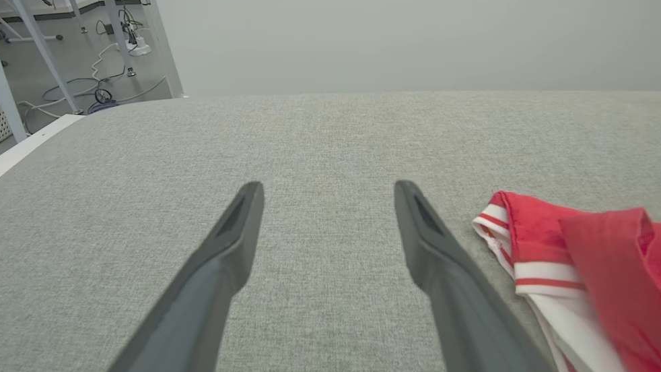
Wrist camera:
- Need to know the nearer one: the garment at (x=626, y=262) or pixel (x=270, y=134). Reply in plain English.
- For the garment at (x=626, y=262) versus pixel (x=270, y=134), closer to the camera is the garment at (x=626, y=262).
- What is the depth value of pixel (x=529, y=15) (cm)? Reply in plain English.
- Relative to the camera, pixel (x=529, y=15) sits at a depth of 55 centimetres.
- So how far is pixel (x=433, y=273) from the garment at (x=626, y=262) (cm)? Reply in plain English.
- The segment joining pixel (x=433, y=273) and the garment at (x=626, y=262) has a length of 13 centimetres.
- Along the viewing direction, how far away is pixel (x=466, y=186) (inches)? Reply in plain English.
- The camera is separated from pixel (x=466, y=186) by 10 inches.
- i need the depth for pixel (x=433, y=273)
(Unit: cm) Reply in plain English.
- From the viewpoint of this photo, pixel (x=433, y=273) is 8 centimetres away.
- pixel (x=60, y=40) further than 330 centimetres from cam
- No
